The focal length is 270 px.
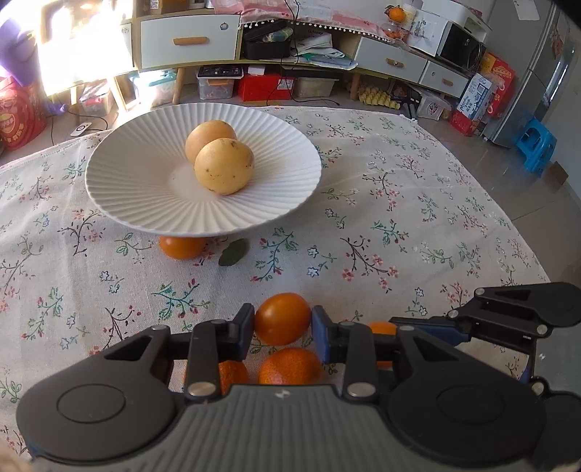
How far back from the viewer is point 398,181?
30.9 cm

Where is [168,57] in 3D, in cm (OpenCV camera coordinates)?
(-41.8, -70.2, 74.6)

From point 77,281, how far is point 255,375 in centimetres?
15.6

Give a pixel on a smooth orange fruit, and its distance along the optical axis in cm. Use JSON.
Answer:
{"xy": [282, 323], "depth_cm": 14.3}

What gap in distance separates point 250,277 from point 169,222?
0.073m

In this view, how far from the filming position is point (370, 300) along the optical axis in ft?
0.665

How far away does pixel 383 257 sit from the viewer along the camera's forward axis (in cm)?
23.2

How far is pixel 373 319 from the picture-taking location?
193 millimetres

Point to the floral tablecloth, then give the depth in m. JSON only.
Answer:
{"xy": [399, 218], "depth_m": 0.269}

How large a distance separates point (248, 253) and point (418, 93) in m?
1.631

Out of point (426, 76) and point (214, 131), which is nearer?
point (214, 131)

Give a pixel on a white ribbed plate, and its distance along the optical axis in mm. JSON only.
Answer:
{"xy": [120, 189], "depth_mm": 189}

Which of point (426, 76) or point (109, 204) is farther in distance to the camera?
point (426, 76)

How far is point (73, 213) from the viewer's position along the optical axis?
0.196m

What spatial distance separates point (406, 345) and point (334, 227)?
0.553 ft

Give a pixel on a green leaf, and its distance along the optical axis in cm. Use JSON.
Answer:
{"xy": [234, 252], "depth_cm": 21.3}

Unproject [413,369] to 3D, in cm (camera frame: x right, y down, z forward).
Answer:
(3.7, 3.4, 6.5)

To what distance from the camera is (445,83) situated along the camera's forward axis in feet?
3.947

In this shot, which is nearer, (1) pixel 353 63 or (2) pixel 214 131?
(2) pixel 214 131

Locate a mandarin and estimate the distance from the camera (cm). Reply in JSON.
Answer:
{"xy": [289, 367], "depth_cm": 13.9}

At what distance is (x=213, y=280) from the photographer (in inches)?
7.75

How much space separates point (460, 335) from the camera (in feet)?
0.422
